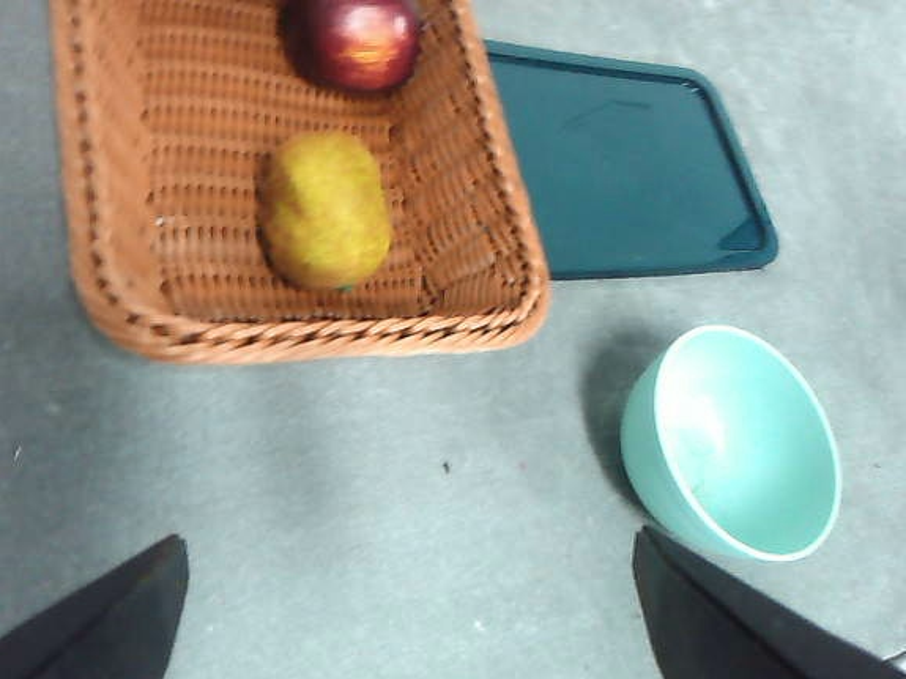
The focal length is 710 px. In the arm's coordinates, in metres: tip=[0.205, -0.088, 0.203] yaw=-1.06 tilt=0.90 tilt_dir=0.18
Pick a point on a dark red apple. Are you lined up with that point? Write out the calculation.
Dark red apple: pixel (358, 46)
Going straight down, the gripper lands at: (235, 660)
Gap right in the image: about 0.015 m
Gap up in the image: about 0.266 m
Image right, in the arm's axes = (cos(yaw), sin(yaw)) = (cos(-1.06), sin(-1.06)) = (0.489, -0.872)
Image up, in the arm's axes = (-sin(yaw), cos(yaw)) = (0.872, 0.489)
Move = gap right * image right + gap up * image up = 0.015 * (0.489, -0.872) + 0.266 * (0.872, 0.489) = (0.239, 0.117) m
Target = tip + move = (0.205, -0.088) + (0.239, 0.117) = (0.444, 0.029) m
Length of the move = sqrt(0.239^2 + 0.117^2) = 0.266 m
Lined up (within 0.02 m)? 0.266 >= 0.02, so no
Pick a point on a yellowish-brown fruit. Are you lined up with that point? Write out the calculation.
Yellowish-brown fruit: pixel (326, 224)
Going straight down, the gripper lands at: (235, 660)
Gap right in the image: about 0.007 m
Gap up in the image: about 0.164 m
Image right, in the arm's axes = (cos(yaw), sin(yaw)) = (cos(-1.06), sin(-1.06)) = (0.489, -0.872)
Image up, in the arm's axes = (-sin(yaw), cos(yaw)) = (0.872, 0.489)
Move = gap right * image right + gap up * image up = 0.007 * (0.489, -0.872) + 0.164 * (0.872, 0.489) = (0.146, 0.074) m
Target = tip + move = (0.205, -0.088) + (0.146, 0.074) = (0.351, -0.014) m
Length of the move = sqrt(0.146^2 + 0.074^2) = 0.164 m
Lined up (within 0.02 m)? 0.164 >= 0.02, so no
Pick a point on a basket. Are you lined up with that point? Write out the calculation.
Basket: pixel (178, 90)
Going straight down, the gripper lands at: (235, 660)
Gap right in the image: about -0.061 m
Gap up in the image: about 0.250 m
Image right, in the arm's axes = (cos(yaw), sin(yaw)) = (cos(-1.06), sin(-1.06)) = (0.489, -0.872)
Image up, in the arm's axes = (-sin(yaw), cos(yaw)) = (0.872, 0.489)
Move = gap right * image right + gap up * image up = -0.061 * (0.489, -0.872) + 0.250 * (0.872, 0.489) = (0.188, 0.175) m
Target = tip + move = (0.205, -0.088) + (0.188, 0.175) = (0.393, 0.087) m
Length of the move = sqrt(0.188^2 + 0.175^2) = 0.257 m
Lined up (within 0.02 m)? 0.257 >= 0.02, so no
